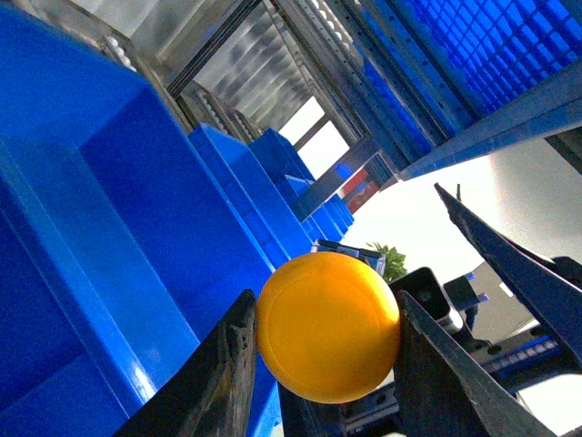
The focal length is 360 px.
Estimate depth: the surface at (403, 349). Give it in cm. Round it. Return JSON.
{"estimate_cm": 9}
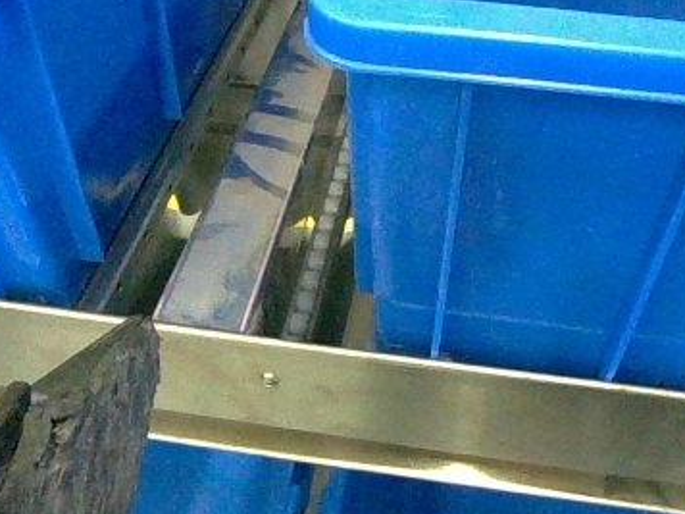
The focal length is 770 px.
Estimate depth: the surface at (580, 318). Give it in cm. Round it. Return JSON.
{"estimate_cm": 27}
